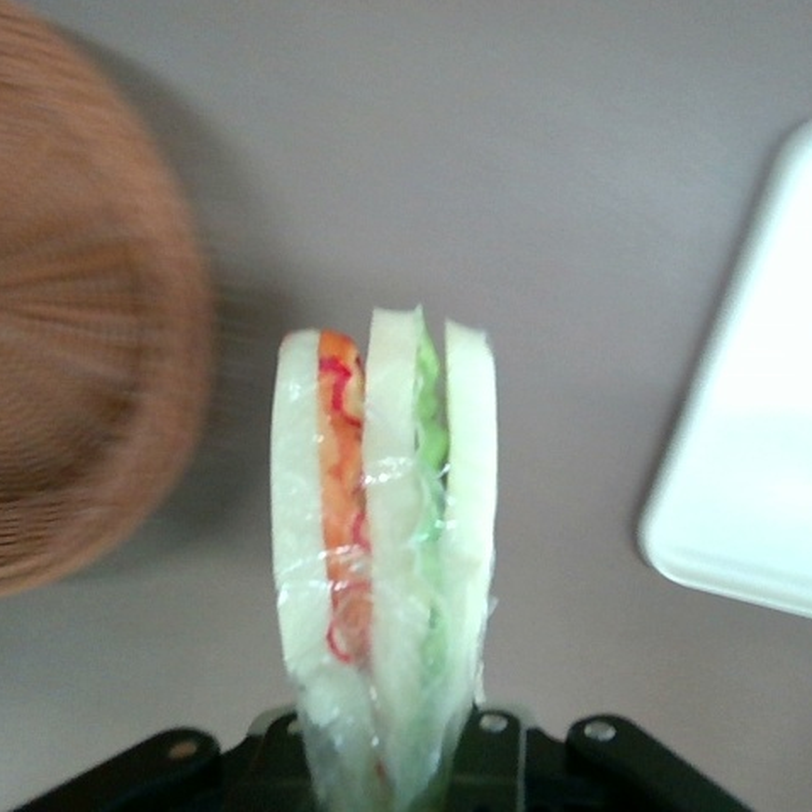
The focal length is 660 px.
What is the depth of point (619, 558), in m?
0.388
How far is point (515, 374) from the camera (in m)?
0.358
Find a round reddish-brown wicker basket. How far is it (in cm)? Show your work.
Position in the image: (77, 294)
Edges: (75, 51), (75, 568)
Apparent size = 568 − 51 = 517 px
Real size ≈ 23.4 cm
Depth = focal length × real size ÷ apparent size = 660 × 23.4 ÷ 517 = 29.9 cm
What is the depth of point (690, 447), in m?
0.371
